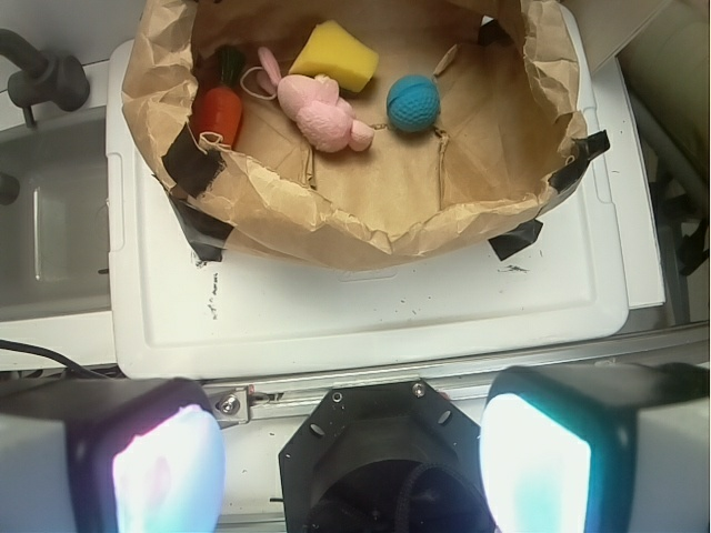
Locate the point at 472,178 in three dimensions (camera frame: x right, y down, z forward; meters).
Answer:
(0.106, -0.074, 0.284)

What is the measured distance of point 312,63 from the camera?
25.7cm

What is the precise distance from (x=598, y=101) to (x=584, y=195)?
0.086 m

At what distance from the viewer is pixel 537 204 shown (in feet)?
0.528

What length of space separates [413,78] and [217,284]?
0.215 metres

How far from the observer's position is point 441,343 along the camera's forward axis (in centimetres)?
27.6

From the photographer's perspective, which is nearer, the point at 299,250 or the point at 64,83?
the point at 299,250

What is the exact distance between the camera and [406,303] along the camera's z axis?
0.282m

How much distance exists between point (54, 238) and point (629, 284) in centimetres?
53.6

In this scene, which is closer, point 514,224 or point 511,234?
point 514,224

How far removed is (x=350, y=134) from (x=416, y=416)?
0.209m

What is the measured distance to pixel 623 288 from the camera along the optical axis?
0.909 feet

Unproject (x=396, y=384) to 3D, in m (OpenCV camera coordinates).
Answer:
(0.042, 0.081, 0.264)

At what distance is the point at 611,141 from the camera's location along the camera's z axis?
0.290 meters

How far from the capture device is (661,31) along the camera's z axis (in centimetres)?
37.8

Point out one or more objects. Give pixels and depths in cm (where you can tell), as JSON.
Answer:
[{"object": "crumpled brown paper bag", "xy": [367, 228]}, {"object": "pink plush toy", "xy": [323, 114], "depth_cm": 25.4}, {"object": "blue ball", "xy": [413, 102], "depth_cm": 25.8}, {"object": "yellow sponge wedge", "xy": [334, 57], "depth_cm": 25.9}, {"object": "white tray", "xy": [367, 317], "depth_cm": 28.2}, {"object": "orange carrot toy", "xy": [219, 111], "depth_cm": 27.3}]

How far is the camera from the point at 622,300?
276 millimetres
